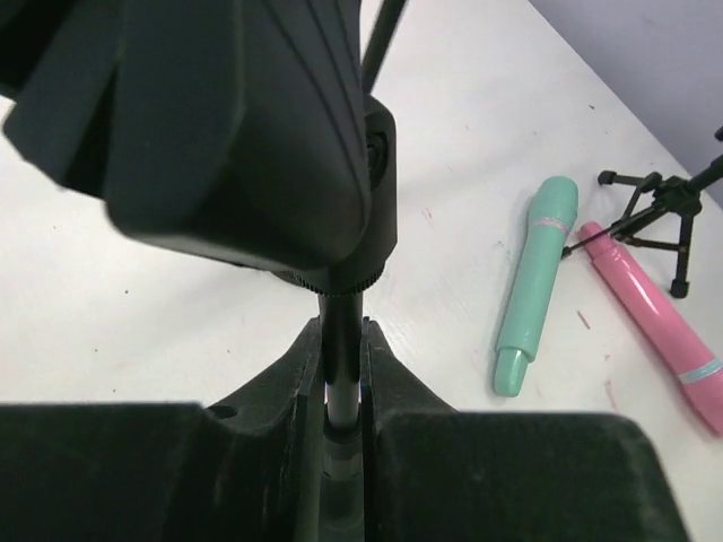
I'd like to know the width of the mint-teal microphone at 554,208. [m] 0.033
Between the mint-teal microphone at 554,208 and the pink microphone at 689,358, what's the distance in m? 0.183
